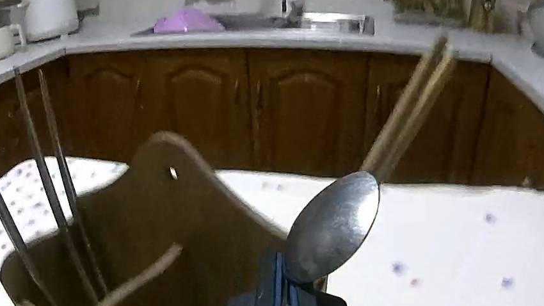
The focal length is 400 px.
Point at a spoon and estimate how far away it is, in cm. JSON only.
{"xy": [329, 232], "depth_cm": 10.7}
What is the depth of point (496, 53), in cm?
96.7
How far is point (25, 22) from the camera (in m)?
1.34
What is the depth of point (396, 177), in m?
1.21
